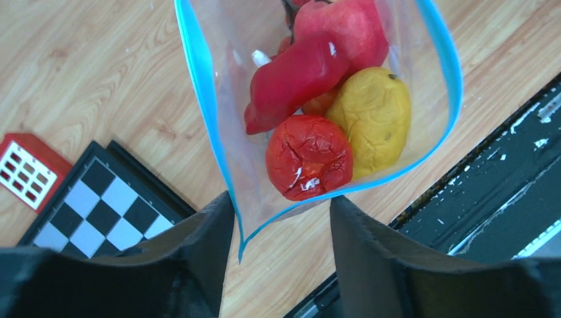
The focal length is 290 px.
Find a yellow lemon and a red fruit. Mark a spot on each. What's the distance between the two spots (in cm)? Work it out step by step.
Yellow lemon: pixel (368, 110), depth ~ 18.5 cm
Red fruit: pixel (308, 152), depth ~ 17.6 cm
Gap in the image plane ~ 4.8 cm
Depth gap = 18.5 - 17.6 = 0.9 cm
Straight-line distance = sqrt(gap in the image plane**2 + depth gap**2) = sqrt(4.8**2 + 0.9**2) = 4.9 cm
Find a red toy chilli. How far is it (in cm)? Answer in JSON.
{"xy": [306, 69], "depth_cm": 18.2}
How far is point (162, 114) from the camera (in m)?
0.37
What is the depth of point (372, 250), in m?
0.08
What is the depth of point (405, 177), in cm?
35.0
